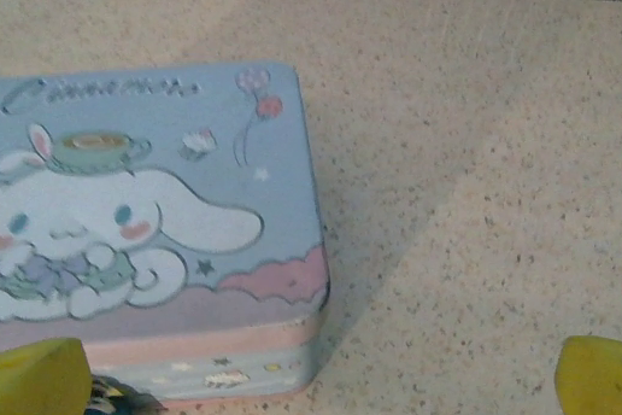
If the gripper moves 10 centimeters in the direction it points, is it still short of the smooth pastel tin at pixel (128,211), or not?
No.
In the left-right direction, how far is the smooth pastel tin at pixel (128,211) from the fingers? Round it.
Probably 7 centimeters left.
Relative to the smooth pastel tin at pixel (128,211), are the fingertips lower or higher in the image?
The fingertips are lower in the image.
